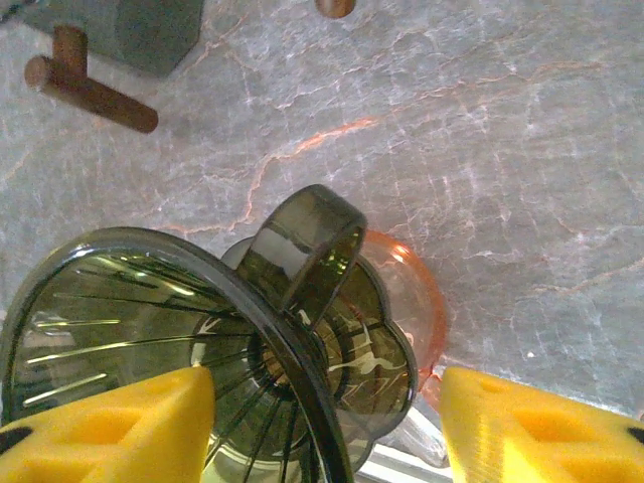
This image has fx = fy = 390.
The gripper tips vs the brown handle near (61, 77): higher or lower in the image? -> lower
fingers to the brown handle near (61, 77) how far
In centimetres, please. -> ~21.9 centimetres
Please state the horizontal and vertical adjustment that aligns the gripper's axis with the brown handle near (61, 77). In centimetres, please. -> left 14.2 centimetres; up 5.8 centimetres
